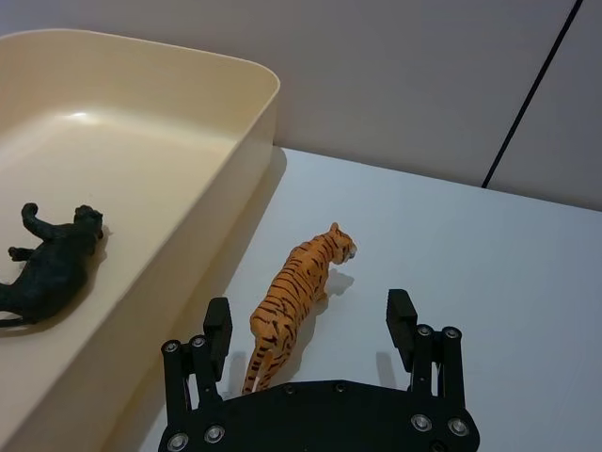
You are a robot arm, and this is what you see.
For this image, is the camera closer to point (x=205, y=231) or not, when compared with point (x=400, y=262)?

yes

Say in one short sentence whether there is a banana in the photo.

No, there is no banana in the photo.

Depth reading at the orange tiger near (x=299, y=282)?

0.191 meters

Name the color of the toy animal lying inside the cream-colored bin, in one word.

Black

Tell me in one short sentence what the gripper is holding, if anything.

The gripper isn't holding anything.

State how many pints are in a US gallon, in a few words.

Eight pints

I need to know: is point (x=469, y=32) over 0.2 meters from the camera?

yes

Which is at less depth: point (x=181, y=262) or the white table near (x=488, y=263)?

point (x=181, y=262)

